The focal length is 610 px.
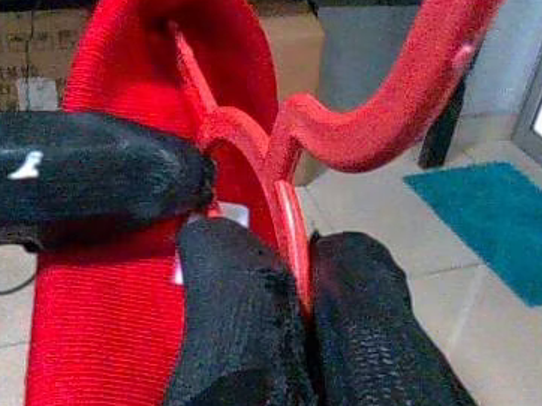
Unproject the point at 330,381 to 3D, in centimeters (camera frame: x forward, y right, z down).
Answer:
(6.5, 0.6, 1.9)

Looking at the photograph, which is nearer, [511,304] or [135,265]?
[135,265]

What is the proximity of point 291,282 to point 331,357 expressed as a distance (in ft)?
0.043

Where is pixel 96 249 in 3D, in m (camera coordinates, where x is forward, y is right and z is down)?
(0.128, -0.037, 0.010)

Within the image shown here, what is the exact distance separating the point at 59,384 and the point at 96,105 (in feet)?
0.214

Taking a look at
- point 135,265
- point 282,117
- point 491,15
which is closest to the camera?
point 491,15

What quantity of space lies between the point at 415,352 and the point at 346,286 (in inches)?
0.53

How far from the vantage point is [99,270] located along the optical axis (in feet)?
0.413

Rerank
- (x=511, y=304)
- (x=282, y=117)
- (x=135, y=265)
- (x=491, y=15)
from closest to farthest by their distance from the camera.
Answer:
(x=491, y=15) → (x=282, y=117) → (x=135, y=265) → (x=511, y=304)

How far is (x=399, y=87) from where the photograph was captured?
0.061m

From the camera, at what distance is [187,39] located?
0.153m

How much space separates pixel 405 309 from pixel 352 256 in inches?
0.46

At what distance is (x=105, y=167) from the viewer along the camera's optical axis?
124 mm

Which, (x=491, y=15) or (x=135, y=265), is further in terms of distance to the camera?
(x=135, y=265)

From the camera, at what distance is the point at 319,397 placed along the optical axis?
0.067 m

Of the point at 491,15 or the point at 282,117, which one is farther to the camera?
the point at 282,117

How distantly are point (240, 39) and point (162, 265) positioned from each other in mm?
63

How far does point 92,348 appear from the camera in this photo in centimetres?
11.6

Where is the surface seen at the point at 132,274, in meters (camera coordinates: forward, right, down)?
(0.130, -0.030, 0.016)

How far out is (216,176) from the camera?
14.2 cm

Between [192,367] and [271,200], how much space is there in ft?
0.104

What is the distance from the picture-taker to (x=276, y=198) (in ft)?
0.286

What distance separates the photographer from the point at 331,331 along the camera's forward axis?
7.0 cm
